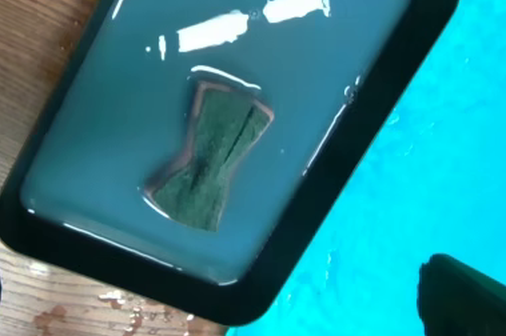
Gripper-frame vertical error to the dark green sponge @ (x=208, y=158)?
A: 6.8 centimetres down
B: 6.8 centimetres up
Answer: A
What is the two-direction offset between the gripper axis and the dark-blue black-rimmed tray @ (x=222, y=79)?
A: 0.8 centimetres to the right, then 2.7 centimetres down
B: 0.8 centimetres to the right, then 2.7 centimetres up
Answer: A
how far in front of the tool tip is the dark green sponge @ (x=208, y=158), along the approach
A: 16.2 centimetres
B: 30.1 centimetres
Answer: A
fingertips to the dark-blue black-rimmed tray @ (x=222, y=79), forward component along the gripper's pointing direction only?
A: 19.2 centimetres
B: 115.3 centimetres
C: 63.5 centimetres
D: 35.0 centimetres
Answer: A
